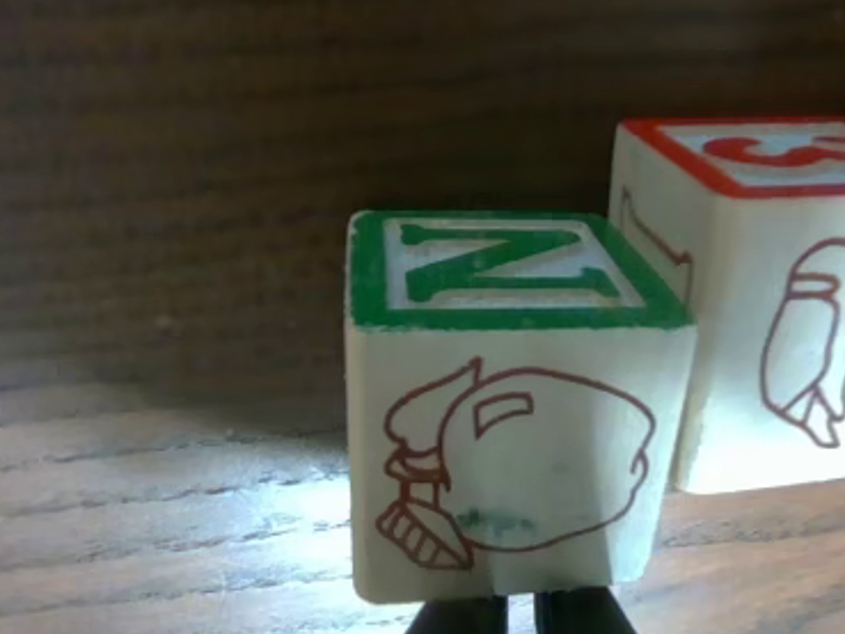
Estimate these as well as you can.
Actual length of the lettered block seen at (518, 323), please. 3.9 cm
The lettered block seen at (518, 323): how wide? 2.8 cm
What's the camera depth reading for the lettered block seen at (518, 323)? 6.0 cm
